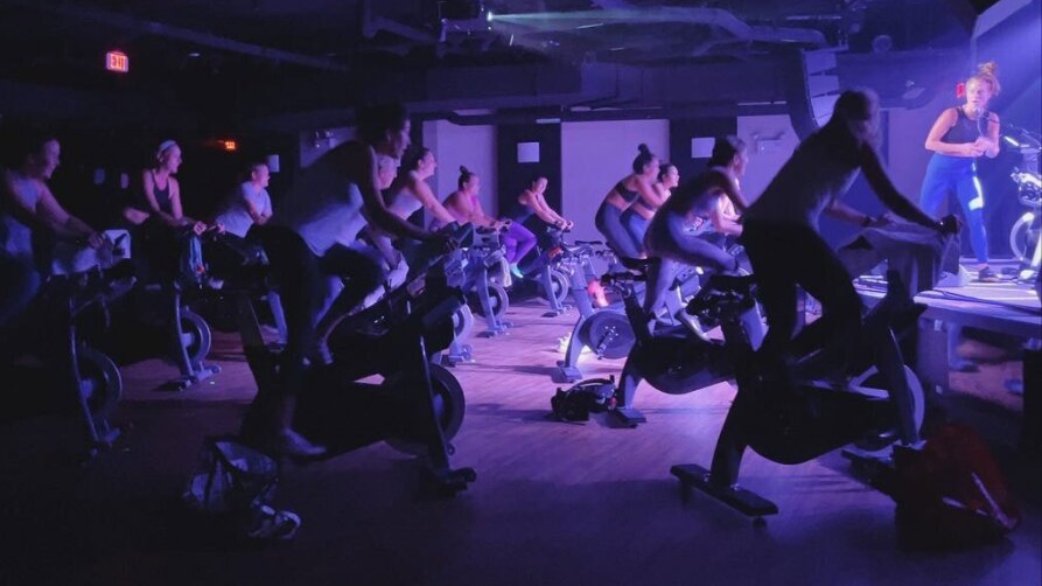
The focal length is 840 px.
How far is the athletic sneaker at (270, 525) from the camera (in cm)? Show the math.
Opposite edges: (247, 523), (301, 523)
True size parallel to the image plane ≈ 21.3 cm
Size in the image = 301 - 247 = 54 px
Distance from the camera = focal length * true size / size in the image = 840 * 21.3 / 54 = 331.3 cm
